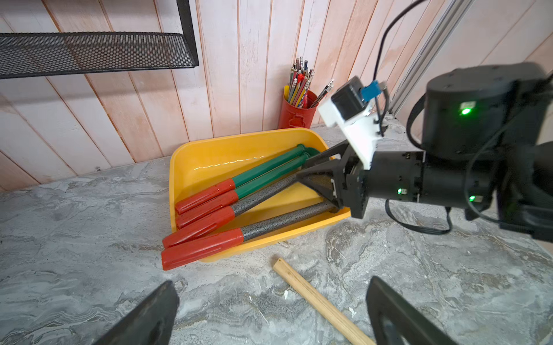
What's the sideways correction so the jaws line up with the glossy yellow storage box @ 210,161, in centimeters? Positive means right. -> -14.4
What's the sideways correction so the jaws line up with the wooden handle @ 283,268, in centimeters? Positive means right. -> 2.1
How much more must the gripper move forward for its fingers to be level with the glossy yellow storage box @ 210,161, in centimeters? -> 36.0
